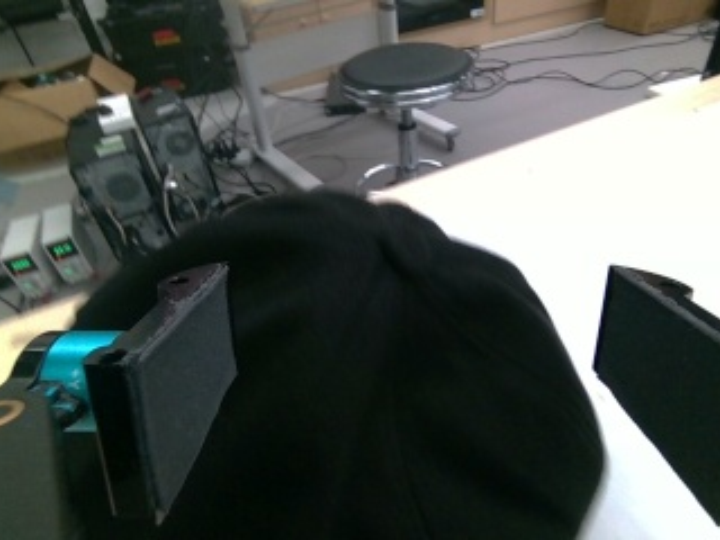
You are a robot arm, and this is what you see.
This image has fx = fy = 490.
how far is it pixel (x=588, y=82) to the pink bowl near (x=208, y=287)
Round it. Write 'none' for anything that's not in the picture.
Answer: none
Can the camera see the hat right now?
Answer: yes
